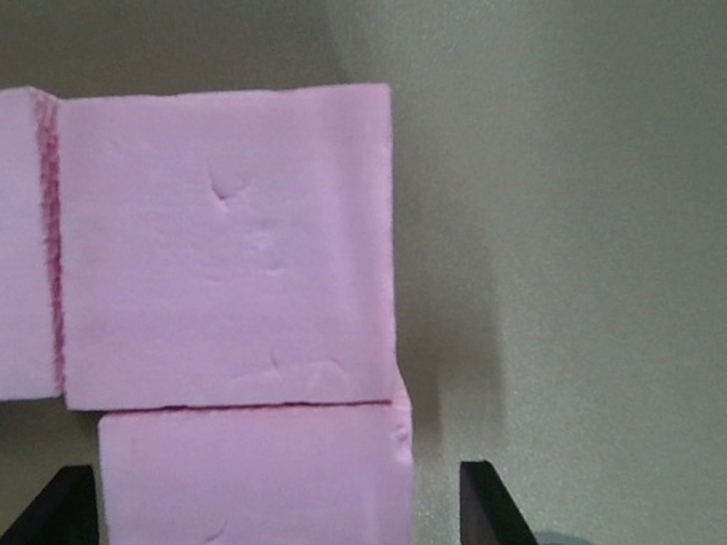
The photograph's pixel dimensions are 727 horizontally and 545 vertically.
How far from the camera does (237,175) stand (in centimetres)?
11.2

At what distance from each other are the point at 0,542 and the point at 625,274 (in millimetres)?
162

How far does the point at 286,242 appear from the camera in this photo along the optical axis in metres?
0.11

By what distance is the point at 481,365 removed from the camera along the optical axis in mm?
176

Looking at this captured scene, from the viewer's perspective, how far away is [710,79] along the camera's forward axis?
0.571ft

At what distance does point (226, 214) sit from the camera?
11.2cm

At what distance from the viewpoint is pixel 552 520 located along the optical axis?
7.04 inches

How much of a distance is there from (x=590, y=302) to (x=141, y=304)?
0.400ft

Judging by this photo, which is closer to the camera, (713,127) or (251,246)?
(251,246)

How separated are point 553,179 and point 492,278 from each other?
32 millimetres

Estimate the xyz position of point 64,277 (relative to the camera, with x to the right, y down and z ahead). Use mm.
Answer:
(-56, 1, 112)

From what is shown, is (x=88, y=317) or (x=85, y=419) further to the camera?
(x=85, y=419)

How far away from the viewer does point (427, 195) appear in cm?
17.3

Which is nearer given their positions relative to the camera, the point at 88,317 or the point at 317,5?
the point at 88,317

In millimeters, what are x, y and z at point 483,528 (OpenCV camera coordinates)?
(25, 53, 132)

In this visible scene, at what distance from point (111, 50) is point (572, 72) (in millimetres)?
130

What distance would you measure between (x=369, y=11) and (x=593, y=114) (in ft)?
0.22

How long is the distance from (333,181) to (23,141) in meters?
0.06

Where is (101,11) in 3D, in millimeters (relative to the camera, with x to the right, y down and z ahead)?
(-75, -74, 168)

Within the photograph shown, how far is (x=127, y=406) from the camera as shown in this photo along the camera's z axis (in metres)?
0.11

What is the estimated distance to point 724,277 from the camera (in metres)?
0.18
